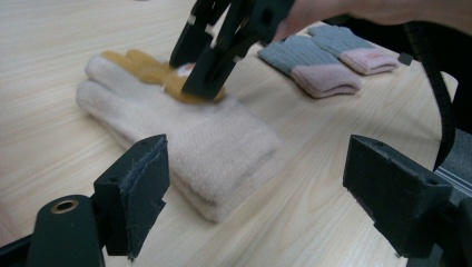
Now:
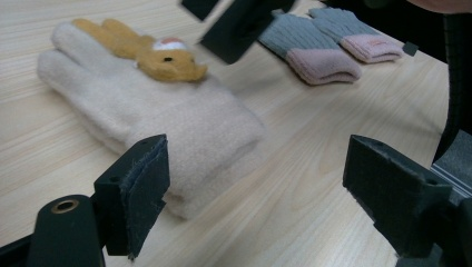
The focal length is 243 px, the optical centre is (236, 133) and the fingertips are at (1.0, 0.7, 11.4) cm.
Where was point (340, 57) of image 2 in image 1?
[340, 71]
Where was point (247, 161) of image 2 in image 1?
[267, 169]
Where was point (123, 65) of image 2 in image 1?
[151, 90]
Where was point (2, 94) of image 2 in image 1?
[47, 120]
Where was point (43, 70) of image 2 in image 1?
[83, 98]
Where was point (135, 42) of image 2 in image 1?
[159, 69]
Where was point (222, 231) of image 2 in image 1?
[249, 232]
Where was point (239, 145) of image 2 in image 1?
[261, 154]
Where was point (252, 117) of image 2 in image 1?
[269, 130]
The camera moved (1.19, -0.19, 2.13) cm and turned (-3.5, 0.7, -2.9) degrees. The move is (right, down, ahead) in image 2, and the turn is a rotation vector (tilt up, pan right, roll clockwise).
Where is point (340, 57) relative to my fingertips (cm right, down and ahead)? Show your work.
Same point in image 1: (340, 71)
Lens distortion: small
With the camera's turn undone = (340, 71) rotated by (3.5, -0.7, 2.9) degrees = (342, 61)
Disparity in y = 61 - 57 = 4 px, too small to triangulate
Depth ~ 27.9 cm
Right of the camera ~ 12.1 cm
Down from the camera ~ -8.9 cm
From the fingertips = (right, down, depth) - fingertips = (12.1, -8.9, 27.9) - (1.0, 0.7, 11.4) = (11.1, -9.6, 16.5) cm
If I closed now, would that point be between the fingertips? no
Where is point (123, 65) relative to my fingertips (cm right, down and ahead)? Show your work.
Same point in image 1: (151, 90)
Lens distortion: small
With the camera's turn undone = (151, 90) rotated by (3.5, -0.7, 2.9) degrees = (149, 70)
Disparity in x = 149 - 123 = 26 px
Pixels from centre = 149 - 236 = -87 px
Depth = (focal length * move right - pixels from centre * move ahead) / disparity = (243 * 1.19 - (-87) * 2.13) / 26 = (289.17 - (-185.31)) / 26 = 474.48 / 26 = 18.2 cm
Right of the camera ~ -8.6 cm
Down from the camera ~ -5.2 cm
From the fingertips = (right, down, depth) - fingertips = (-8.6, -5.2, 18.2) - (1.0, 0.7, 11.4) = (-9.6, -5.9, 6.8) cm
If I closed now, would that point be between the fingertips? no
